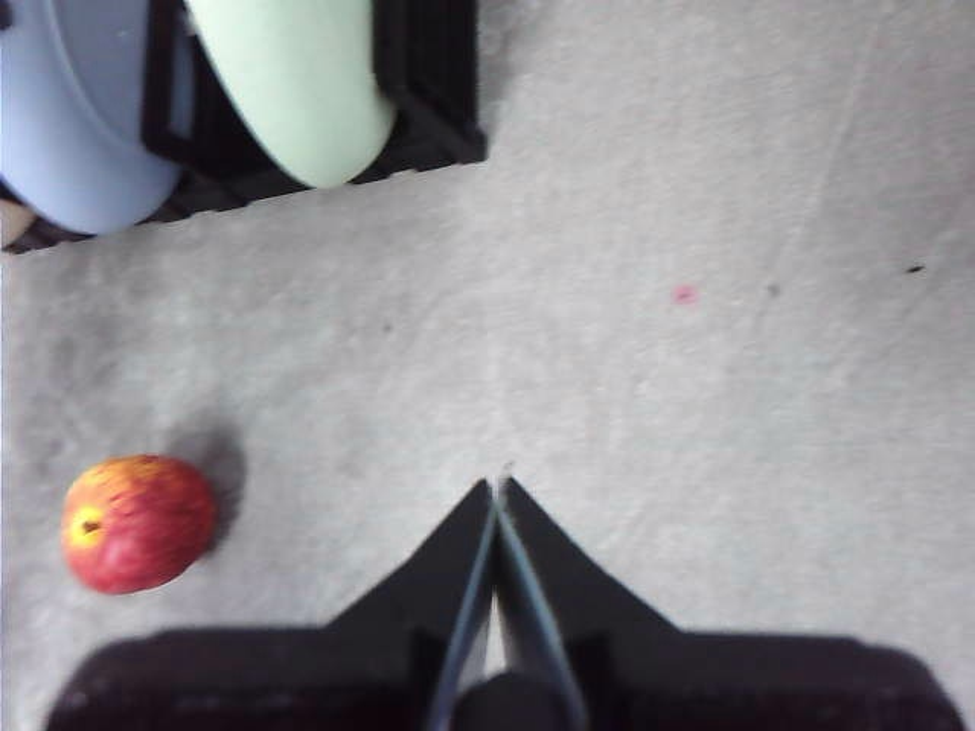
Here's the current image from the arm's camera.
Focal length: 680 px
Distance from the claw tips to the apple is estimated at 30 centimeters.
